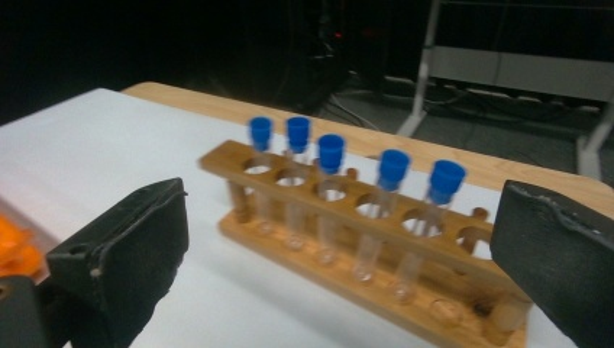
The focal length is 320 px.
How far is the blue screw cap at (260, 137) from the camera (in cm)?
21.0
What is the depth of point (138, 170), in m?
0.383
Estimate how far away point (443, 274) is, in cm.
23.3
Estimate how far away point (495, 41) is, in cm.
157.6
